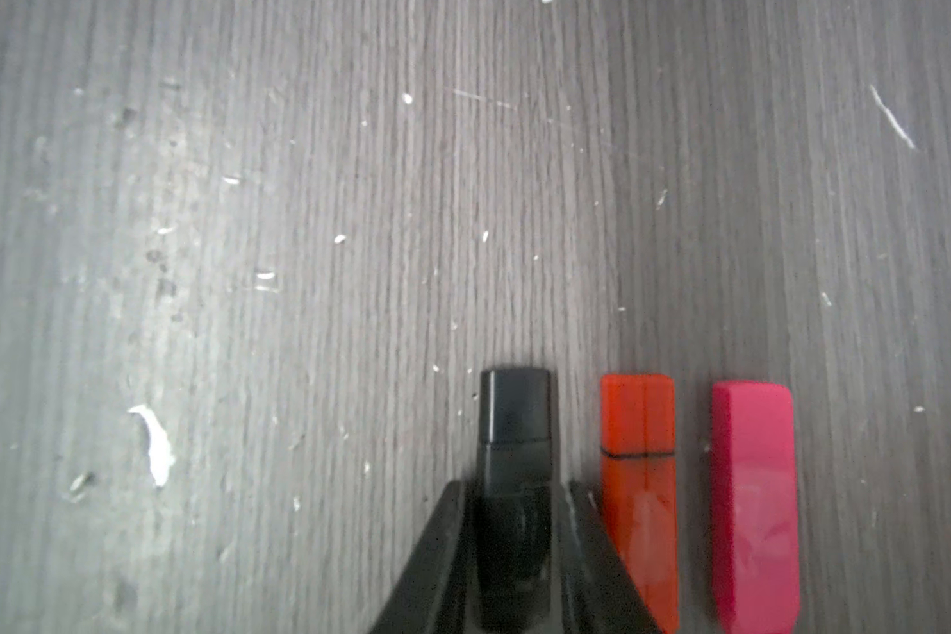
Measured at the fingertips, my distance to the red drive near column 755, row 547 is 0.058 metres.
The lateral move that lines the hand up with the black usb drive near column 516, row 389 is 0.002 metres left.
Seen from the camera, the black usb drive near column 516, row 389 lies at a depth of 0.096 metres.
